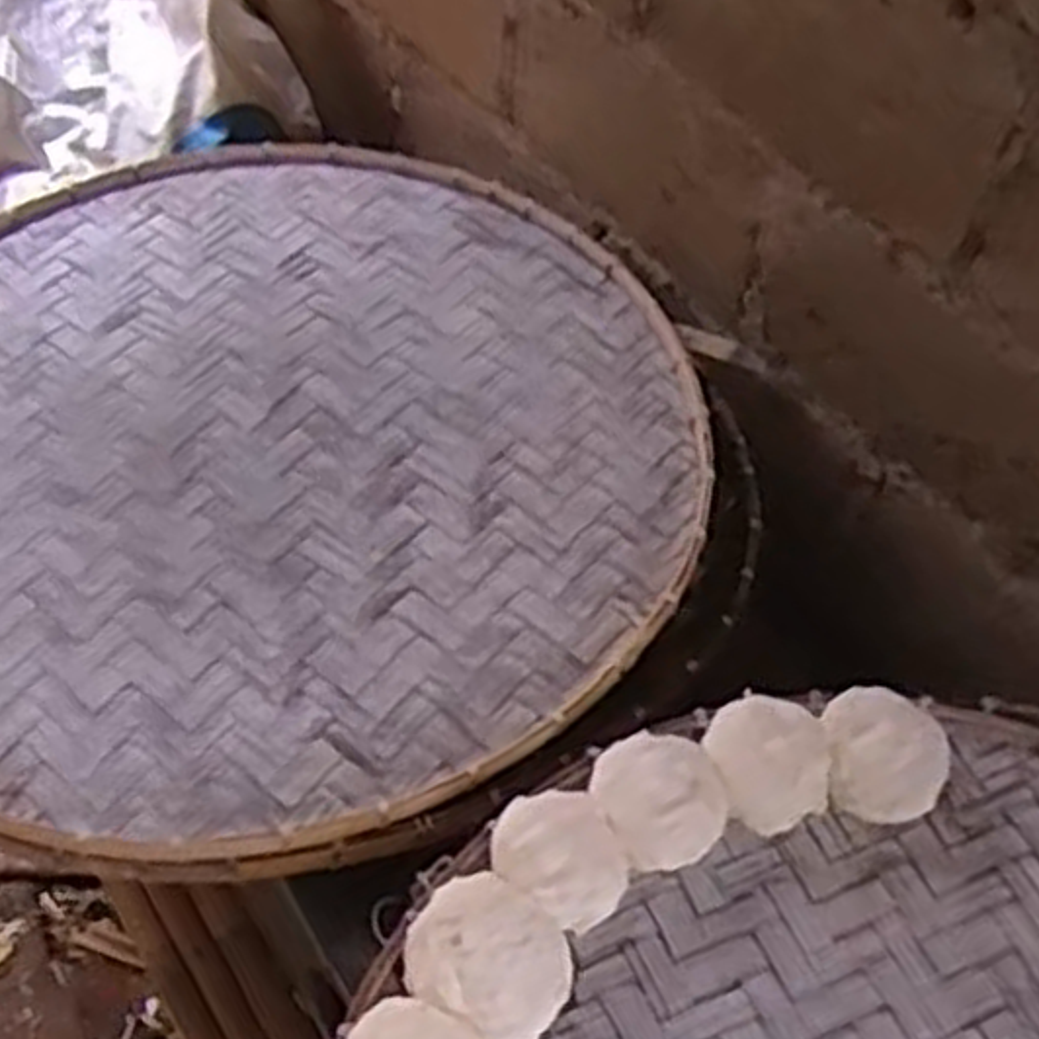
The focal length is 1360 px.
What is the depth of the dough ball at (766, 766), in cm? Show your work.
Edge pixels: (765, 696), (765, 838)
Actual size ≈ 9.1 cm
Apparent size = 838 − 696 = 142 px
Distance from the camera = focal length × actual size ÷ apparent size = 1360 × 9.1 ÷ 142 = 87.2 cm
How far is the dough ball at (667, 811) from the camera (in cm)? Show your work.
Edge pixels: (628, 738), (698, 861)
Actual size ≈ 8.9 cm
Apparent size = √((698 − 628)² + (861 − 738)²) = 142 px
Distance from the camera = focal length × actual size ÷ apparent size = 1360 × 8.9 ÷ 142 = 85.2 cm
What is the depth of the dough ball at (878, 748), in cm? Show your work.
Edge pixels: (883, 688), (883, 827)
Actual size ≈ 9.0 cm
Apparent size = 827 − 688 = 139 px
Distance from the camera = focal length × actual size ÷ apparent size = 1360 × 9.0 ÷ 139 = 88.1 cm
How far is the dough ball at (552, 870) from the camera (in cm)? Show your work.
Edge pixels: (508, 806), (621, 902)
Actual size ≈ 9.1 cm
Apparent size = √((621 − 508)² + (902 − 806)²) = 148 px
Distance from the camera = focal length × actual size ÷ apparent size = 1360 × 9.1 ÷ 148 = 83.6 cm
